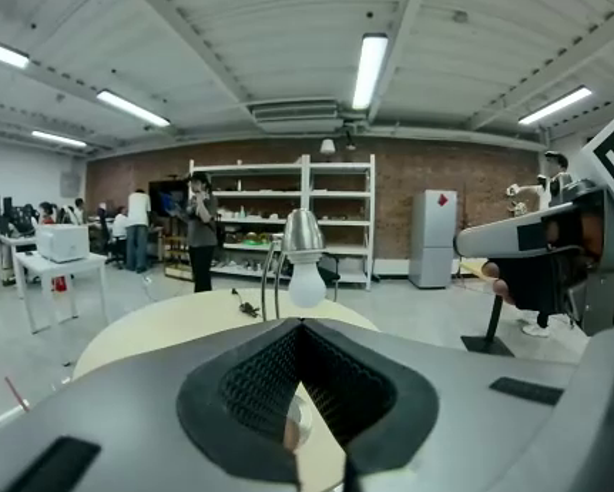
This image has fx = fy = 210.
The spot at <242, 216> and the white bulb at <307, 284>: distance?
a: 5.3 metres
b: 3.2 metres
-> b
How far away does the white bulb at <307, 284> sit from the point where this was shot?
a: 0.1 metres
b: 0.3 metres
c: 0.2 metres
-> b
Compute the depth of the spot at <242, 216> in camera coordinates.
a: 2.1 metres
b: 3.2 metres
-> b
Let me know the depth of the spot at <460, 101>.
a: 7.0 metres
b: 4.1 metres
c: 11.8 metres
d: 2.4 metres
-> d
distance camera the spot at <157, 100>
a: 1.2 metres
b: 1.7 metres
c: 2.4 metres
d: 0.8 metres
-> c
